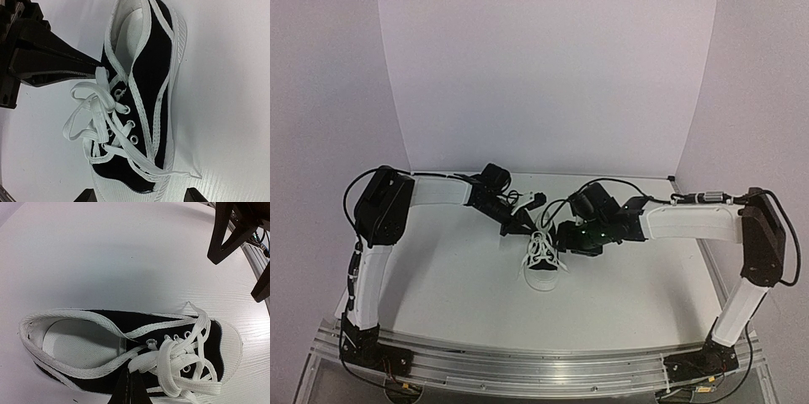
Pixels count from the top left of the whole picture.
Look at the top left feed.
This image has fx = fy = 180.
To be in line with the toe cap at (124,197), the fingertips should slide 1.6 cm to the left.
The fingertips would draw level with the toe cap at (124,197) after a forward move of 4.8 cm.
